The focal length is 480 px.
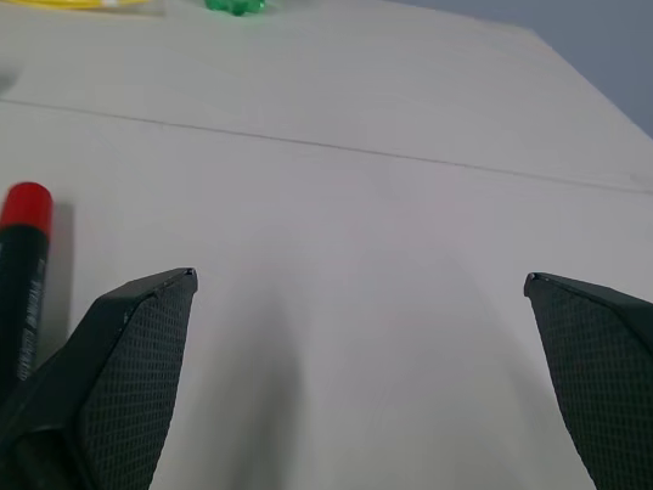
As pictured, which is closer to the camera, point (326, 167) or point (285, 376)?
point (285, 376)

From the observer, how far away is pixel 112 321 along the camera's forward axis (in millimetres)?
68

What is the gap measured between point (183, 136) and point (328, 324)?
0.538 ft

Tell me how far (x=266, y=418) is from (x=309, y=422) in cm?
1.3

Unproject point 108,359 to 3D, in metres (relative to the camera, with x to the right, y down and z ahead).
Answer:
(-0.029, 0.015, 0.062)

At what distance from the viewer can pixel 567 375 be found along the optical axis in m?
0.087

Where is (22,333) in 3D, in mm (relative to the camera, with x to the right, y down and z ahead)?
(-96, 28, 147)

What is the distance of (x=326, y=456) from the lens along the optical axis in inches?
5.46

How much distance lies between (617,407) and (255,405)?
0.103 metres

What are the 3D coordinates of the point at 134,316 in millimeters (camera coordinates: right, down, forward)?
(-28, 11, 70)

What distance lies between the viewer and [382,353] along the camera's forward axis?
0.567 feet

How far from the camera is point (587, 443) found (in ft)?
0.258

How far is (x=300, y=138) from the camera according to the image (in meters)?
0.307

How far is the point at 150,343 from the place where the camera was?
7.5cm

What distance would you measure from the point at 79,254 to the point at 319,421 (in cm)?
11.9

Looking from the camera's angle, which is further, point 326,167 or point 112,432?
point 326,167

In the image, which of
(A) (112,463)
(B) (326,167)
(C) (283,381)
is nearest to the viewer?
(A) (112,463)

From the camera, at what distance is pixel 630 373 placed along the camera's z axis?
0.069 meters

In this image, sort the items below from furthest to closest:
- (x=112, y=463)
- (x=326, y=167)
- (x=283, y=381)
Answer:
(x=326, y=167), (x=283, y=381), (x=112, y=463)

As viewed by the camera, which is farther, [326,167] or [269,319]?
[326,167]

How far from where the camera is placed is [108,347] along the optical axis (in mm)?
63

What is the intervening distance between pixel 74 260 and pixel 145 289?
132mm
